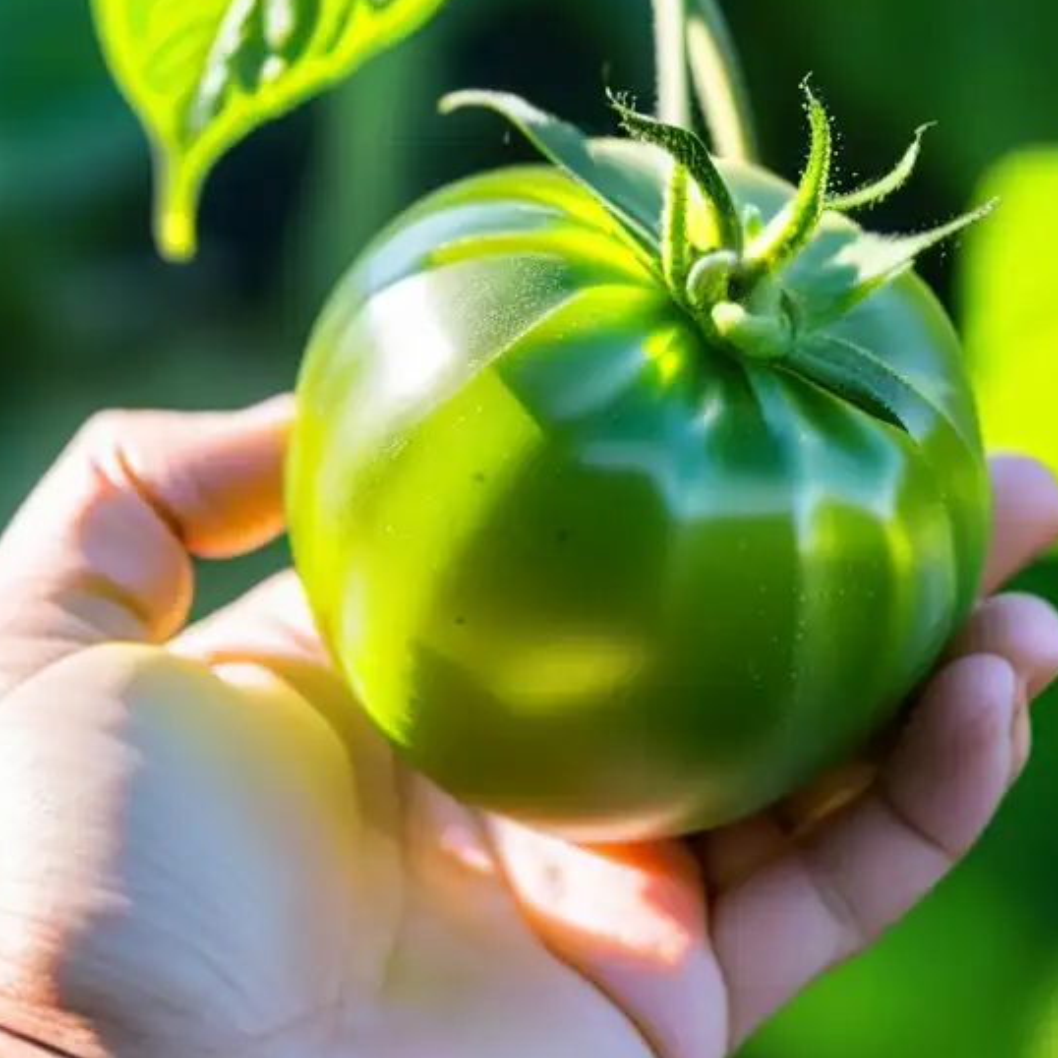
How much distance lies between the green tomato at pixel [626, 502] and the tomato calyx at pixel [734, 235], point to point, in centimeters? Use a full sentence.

The estimated distance from the tomato calyx at pixel [734, 235] to the green tomato at pixel [626, 502] is 3.3 centimeters.

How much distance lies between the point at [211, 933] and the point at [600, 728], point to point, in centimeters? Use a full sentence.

The estimated distance from the point at [600, 728] to the point at [211, 933] is 7.4 centimeters.

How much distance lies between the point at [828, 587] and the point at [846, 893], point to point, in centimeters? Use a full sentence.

The estimated distance from the point at [846, 893] to the point at [828, 587] is 9.3 centimeters.

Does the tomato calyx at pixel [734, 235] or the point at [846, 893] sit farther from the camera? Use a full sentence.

Of the tomato calyx at pixel [734, 235] and the point at [846, 893], the one sitting further away is the point at [846, 893].

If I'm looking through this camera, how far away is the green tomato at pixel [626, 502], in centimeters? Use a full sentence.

Looking through the camera, the green tomato at pixel [626, 502] is about 36.2 centimeters away.

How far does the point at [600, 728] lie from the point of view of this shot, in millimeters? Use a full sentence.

The distance between the lens and the point at [600, 728] is 372 millimeters.

